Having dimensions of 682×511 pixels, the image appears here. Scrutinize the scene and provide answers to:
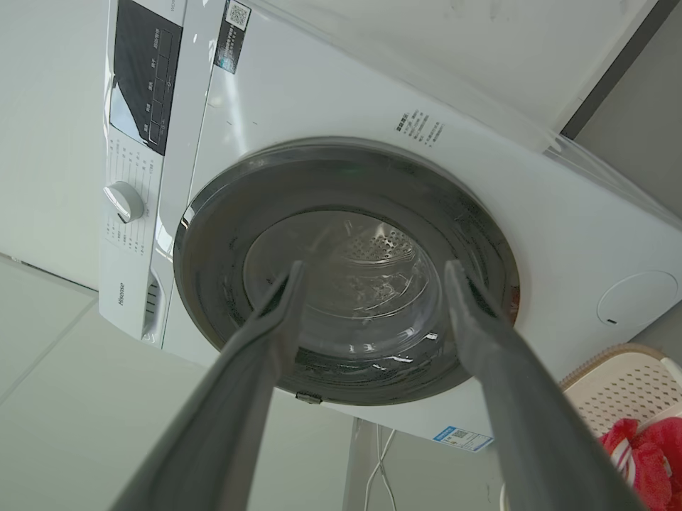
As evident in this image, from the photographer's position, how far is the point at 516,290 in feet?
1.462

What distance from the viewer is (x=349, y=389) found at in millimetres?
640

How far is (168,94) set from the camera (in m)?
0.415

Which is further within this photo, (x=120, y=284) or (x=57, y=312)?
(x=57, y=312)

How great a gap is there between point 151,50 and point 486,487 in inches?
38.18

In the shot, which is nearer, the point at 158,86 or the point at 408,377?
the point at 158,86

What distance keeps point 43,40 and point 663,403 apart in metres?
1.550

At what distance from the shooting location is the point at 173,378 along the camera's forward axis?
4.427 feet

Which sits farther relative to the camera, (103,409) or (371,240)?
(103,409)

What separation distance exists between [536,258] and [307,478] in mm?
1229

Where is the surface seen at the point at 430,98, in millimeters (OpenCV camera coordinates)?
(95, -168, 367)

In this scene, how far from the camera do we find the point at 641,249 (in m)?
0.430

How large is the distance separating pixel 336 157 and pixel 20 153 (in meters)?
1.314

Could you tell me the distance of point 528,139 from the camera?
411mm

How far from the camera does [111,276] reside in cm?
60.2

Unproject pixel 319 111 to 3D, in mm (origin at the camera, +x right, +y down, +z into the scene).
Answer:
(-24, -161, 393)

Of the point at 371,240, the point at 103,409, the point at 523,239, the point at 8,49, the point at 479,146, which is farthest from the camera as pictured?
the point at 103,409

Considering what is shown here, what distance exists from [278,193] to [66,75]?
0.988m

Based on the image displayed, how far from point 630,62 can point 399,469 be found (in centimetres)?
135.2

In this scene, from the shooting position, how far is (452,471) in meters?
0.884

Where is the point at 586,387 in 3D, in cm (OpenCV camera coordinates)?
(35.2, 19.0, 47.4)

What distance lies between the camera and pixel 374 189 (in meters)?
0.400

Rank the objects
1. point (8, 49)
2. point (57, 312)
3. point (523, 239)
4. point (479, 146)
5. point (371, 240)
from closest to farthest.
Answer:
point (479, 146) → point (523, 239) → point (371, 240) → point (8, 49) → point (57, 312)
